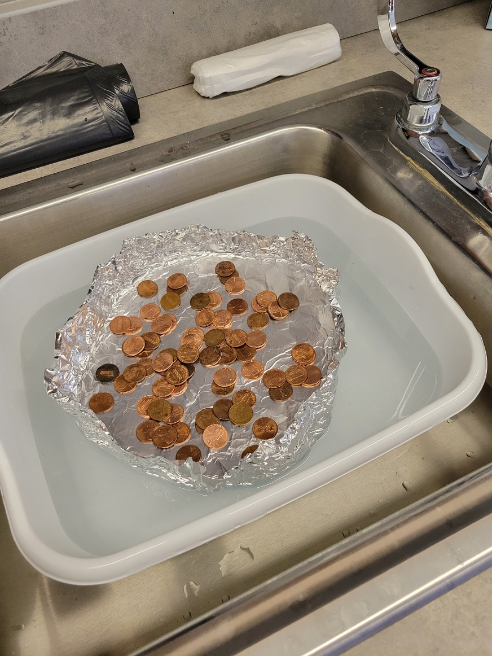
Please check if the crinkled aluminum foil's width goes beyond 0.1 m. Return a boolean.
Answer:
True
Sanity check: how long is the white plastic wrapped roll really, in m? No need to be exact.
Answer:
0.17 m
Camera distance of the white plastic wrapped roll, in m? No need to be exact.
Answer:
0.75 m
